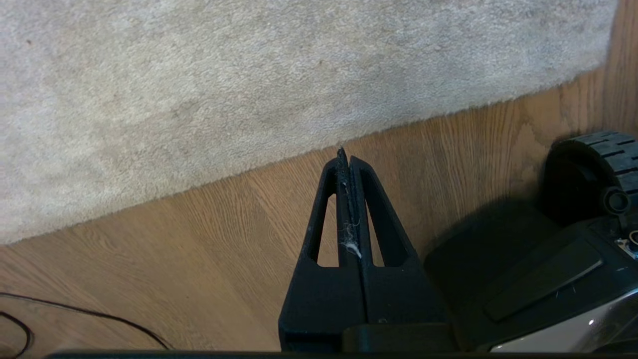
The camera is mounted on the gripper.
The spot at (239,237) and the spot at (120,129) differ in depth, and the closer of them is the spot at (120,129).
The spot at (13,329) is farther from the camera than the spot at (285,102) by 255 millimetres.
In camera coordinates, the spot at (294,178) has a depth of 482 millimetres.
The estimated depth of the spot at (474,128) from the camera is 454 millimetres.
The distance of the spot at (120,129) from the spot at (294,178) is about 238 millimetres.
